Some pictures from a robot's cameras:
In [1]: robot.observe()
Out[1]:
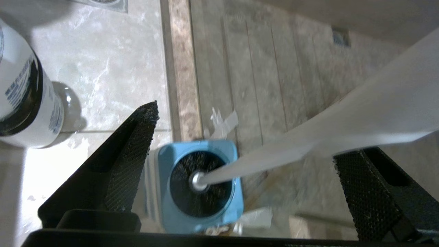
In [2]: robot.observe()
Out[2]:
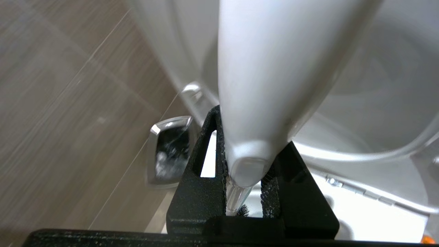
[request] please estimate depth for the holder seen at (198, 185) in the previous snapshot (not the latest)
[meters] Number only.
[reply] 0.264
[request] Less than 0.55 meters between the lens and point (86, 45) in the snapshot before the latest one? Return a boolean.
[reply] true
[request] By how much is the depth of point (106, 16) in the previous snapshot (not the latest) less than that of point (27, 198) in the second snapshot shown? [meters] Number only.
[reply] 0.117
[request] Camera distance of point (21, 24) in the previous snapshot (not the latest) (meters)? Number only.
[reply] 0.359
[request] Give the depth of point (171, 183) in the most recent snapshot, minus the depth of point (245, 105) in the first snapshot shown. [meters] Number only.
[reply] 0.150
